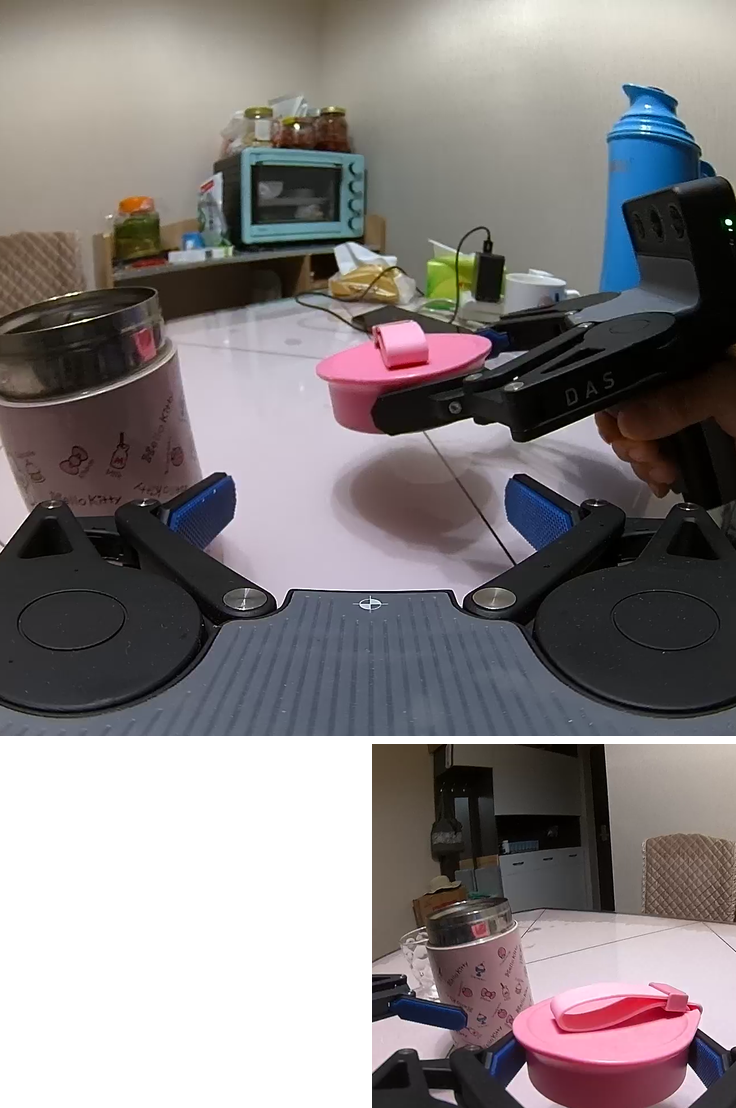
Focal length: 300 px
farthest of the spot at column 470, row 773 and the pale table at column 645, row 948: The spot at column 470, row 773.
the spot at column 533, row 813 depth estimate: 2.611 m.
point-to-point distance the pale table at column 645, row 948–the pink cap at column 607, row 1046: 0.374 m.
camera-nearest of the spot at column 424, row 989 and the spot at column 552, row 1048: The spot at column 552, row 1048.
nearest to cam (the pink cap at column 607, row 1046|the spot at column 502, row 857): The pink cap at column 607, row 1046.
